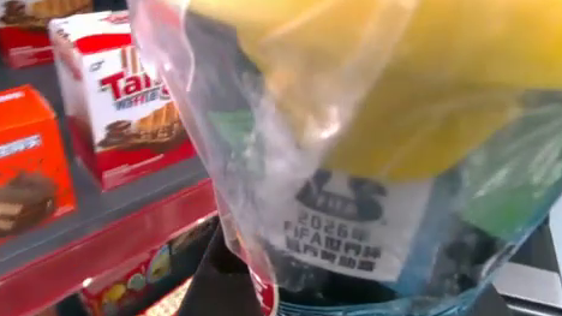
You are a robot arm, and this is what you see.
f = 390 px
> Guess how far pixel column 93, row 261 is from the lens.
Roughly 34.5 cm.
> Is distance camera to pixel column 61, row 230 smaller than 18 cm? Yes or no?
No.
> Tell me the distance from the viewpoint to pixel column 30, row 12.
Roughly 44.3 cm.
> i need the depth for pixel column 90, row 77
Roughly 28.5 cm.
